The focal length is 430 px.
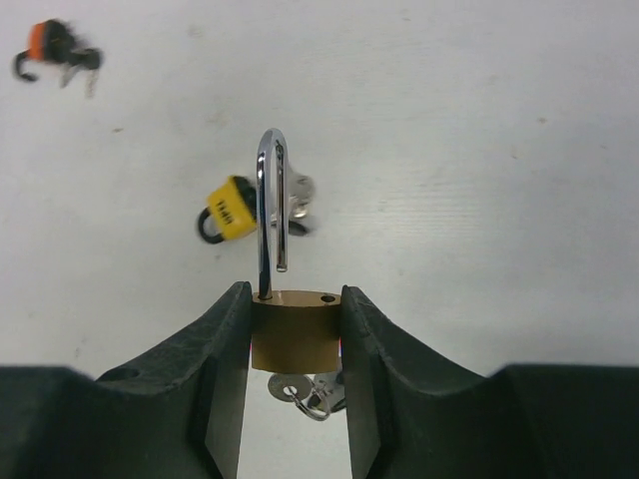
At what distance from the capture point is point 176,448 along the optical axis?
60 millimetres

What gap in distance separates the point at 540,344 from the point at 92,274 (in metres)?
0.421

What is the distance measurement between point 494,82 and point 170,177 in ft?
0.978

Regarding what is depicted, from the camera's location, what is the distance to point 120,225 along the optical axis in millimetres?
439

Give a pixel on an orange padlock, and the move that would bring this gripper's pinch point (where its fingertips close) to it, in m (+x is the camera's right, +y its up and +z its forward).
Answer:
(49, 45), offset (-0.290, 0.232, 0.314)

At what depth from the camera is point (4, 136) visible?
0.514 meters

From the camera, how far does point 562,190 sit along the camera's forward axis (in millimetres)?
302

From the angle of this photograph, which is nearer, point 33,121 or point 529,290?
point 529,290

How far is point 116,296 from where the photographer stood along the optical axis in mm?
436

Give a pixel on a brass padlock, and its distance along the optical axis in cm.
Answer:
(296, 334), 14.1 cm

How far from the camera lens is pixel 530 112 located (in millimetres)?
312

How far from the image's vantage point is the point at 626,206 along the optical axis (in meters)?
0.289

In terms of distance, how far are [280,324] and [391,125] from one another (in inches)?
9.76

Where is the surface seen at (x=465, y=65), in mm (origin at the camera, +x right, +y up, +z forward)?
(110, 132, 330)

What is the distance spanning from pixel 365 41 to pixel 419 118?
8.2cm

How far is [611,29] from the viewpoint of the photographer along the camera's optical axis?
0.978 ft

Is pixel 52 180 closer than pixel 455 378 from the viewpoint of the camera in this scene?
No

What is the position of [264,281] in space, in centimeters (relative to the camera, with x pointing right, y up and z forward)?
(-1.9, -1.4, 14.7)

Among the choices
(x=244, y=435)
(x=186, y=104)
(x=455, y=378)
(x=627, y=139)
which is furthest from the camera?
(x=186, y=104)
